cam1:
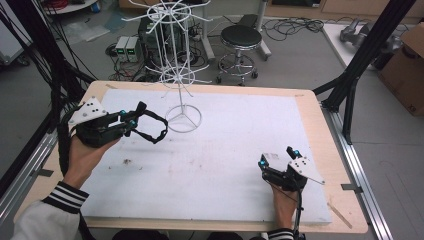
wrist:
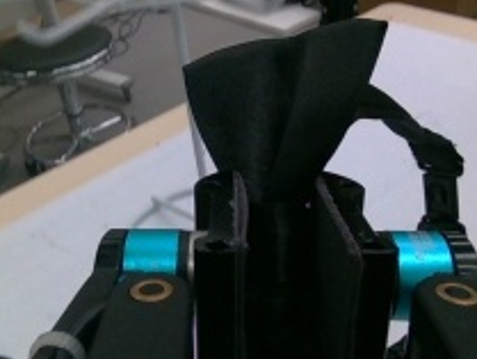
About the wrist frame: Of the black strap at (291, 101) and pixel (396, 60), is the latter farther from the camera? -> Yes.
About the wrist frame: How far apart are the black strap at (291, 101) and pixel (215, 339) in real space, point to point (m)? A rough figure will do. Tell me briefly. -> About 0.05 m apart.
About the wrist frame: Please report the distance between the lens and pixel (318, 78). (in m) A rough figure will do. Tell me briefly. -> About 0.10 m from the camera.
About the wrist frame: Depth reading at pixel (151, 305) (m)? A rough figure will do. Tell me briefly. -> About 0.07 m from the camera.
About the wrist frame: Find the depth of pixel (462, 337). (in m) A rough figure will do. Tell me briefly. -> 0.06 m, roughly.
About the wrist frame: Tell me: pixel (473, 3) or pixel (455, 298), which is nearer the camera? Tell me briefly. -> Looks like pixel (455, 298).
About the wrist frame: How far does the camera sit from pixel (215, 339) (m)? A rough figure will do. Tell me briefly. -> Depth: 0.08 m.
